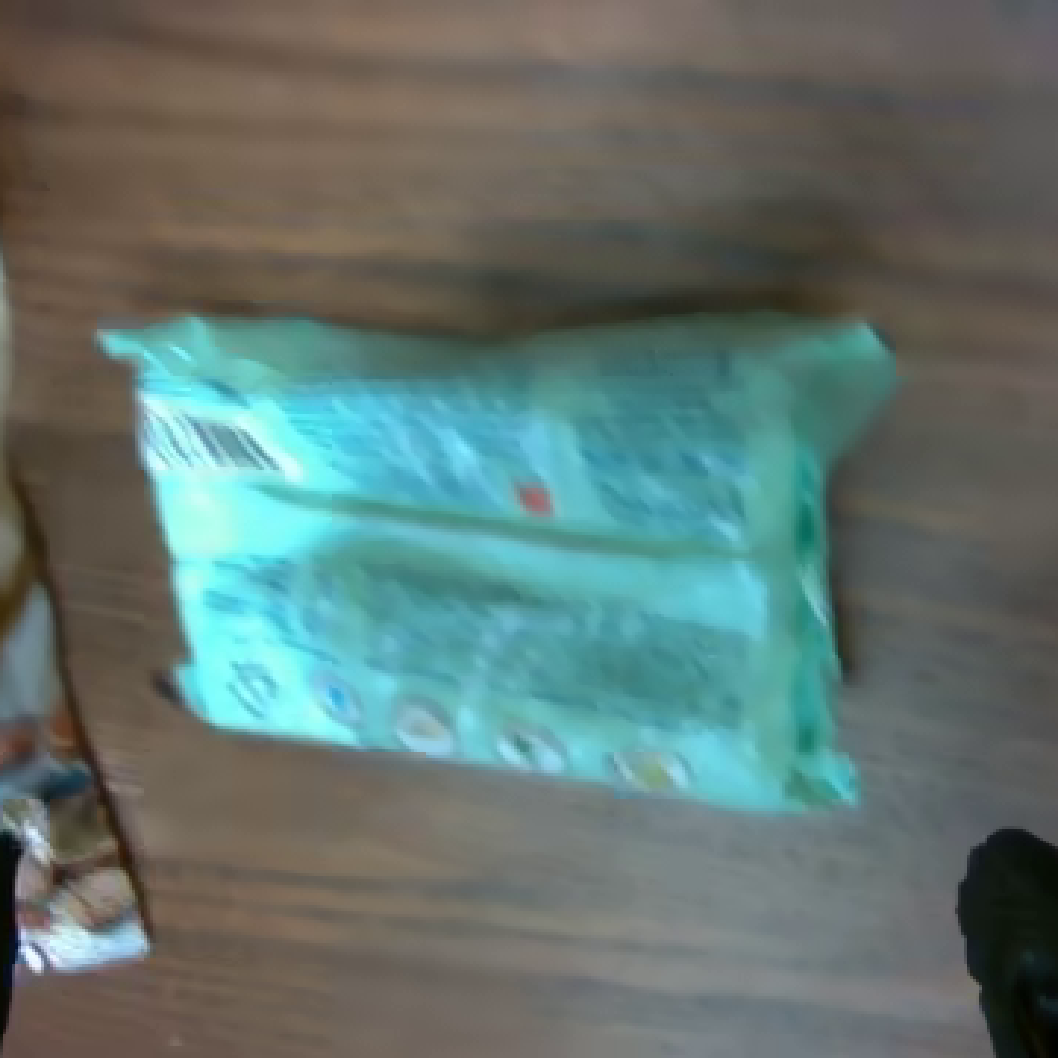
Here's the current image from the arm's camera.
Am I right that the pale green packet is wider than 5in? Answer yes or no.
No.
